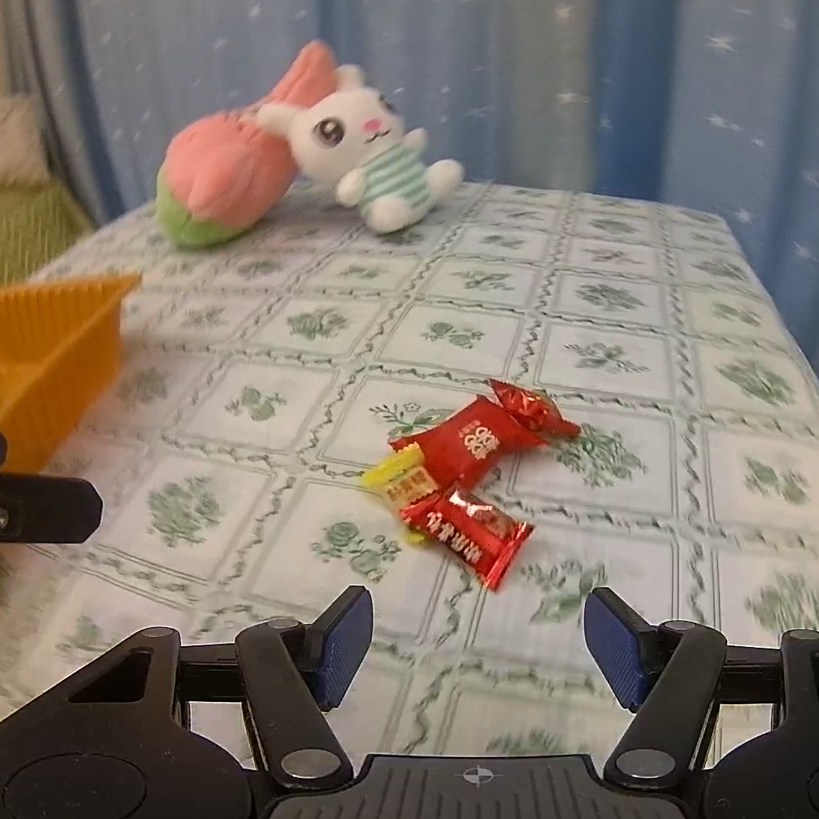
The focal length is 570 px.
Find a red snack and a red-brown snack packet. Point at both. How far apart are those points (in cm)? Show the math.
Red snack: at (472, 528), depth ≈ 24.2 cm
Red-brown snack packet: at (459, 448), depth ≈ 27.1 cm
Gap across the image ≈ 3.5 cm
Depth gap = 27.1 - 24.2 = 2.9 cm
Straight-line distance = √(gap across the image² + depth gap²) = √(3.5² + 2.9²) = 4.5 cm
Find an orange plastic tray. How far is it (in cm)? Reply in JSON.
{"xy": [26, 324], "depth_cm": 35.6}
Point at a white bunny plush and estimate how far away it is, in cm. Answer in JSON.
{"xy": [349, 141], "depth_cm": 45.5}
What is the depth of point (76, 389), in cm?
30.5
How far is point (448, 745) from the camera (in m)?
0.187
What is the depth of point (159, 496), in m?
0.274
